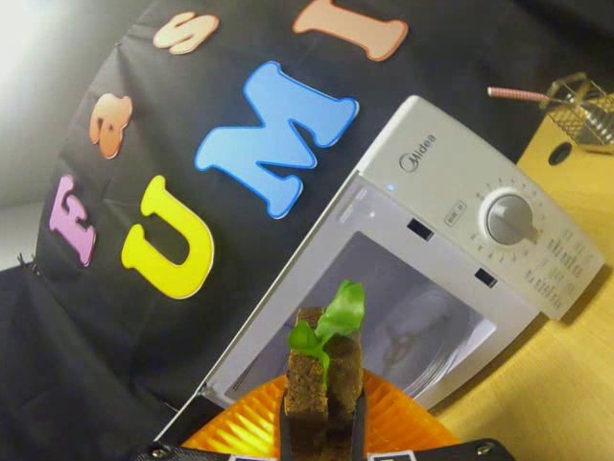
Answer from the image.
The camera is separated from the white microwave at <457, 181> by 20 centimeters.
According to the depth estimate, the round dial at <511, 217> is 19 centimeters from the camera.
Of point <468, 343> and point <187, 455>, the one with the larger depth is point <468, 343>.
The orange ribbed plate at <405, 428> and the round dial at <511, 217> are 18 centimeters apart.
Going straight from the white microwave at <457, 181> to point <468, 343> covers 20 centimeters.
